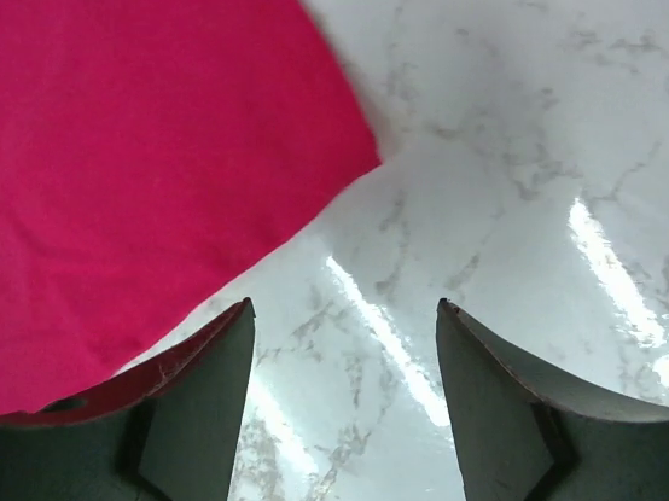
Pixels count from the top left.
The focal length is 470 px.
**Question:** Say the depth of pixel [545, 92].
a) 256 millimeters
b) 148 millimeters
c) 50 millimeters
d) 86 millimeters
**Answer:** b)

**Question:** Say the depth of pixel [106, 188].
a) 71 millimeters
b) 124 millimeters
c) 41 millimeters
d) 215 millimeters
**Answer:** d)

**Question:** Say the depth of pixel [29, 297].
a) 248 millimeters
b) 132 millimeters
**Answer:** a)

**Question:** Say the depth of pixel [385, 13].
a) 658 millimeters
b) 79 millimeters
c) 160 millimeters
d) 324 millimeters
**Answer:** c)

